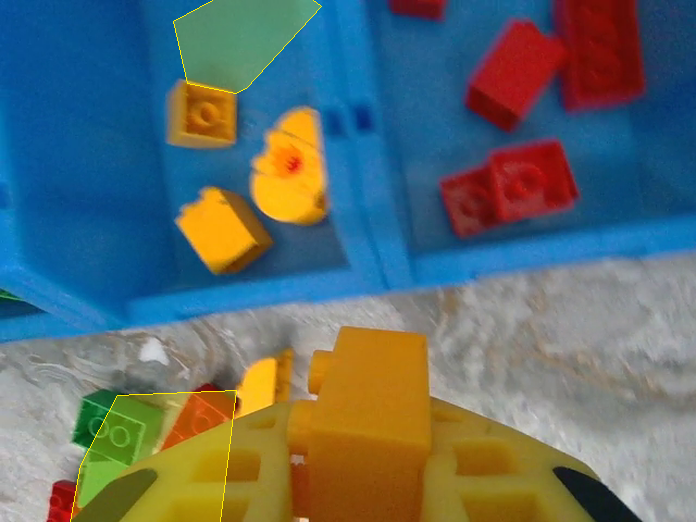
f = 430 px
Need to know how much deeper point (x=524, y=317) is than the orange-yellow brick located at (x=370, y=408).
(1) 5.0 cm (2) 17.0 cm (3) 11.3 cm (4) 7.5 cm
2
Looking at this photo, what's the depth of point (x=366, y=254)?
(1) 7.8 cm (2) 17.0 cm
2
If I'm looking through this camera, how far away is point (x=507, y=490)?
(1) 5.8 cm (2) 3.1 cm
1
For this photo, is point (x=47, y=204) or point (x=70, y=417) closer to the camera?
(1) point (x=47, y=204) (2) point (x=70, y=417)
1
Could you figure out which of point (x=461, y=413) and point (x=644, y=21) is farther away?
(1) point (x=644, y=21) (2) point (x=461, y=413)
1
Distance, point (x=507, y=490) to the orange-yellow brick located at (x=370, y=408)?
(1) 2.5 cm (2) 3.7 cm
1
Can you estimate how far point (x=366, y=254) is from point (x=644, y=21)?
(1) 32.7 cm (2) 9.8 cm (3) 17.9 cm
3
